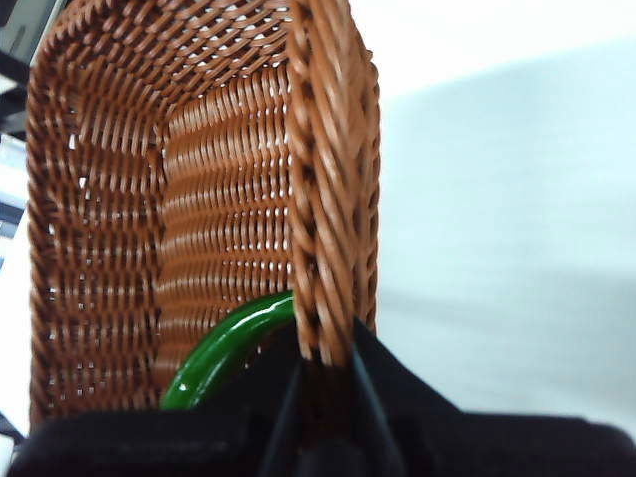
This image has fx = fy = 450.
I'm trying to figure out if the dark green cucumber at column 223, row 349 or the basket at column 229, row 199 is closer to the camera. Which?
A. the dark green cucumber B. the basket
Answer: A
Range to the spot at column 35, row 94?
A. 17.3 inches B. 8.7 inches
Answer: B
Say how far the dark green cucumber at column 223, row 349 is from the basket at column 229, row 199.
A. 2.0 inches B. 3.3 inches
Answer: B
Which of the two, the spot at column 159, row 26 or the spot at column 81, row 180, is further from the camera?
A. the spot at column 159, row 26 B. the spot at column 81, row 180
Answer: B
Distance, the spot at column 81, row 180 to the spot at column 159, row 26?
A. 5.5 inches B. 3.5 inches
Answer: B
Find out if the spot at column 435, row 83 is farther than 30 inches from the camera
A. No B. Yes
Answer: A
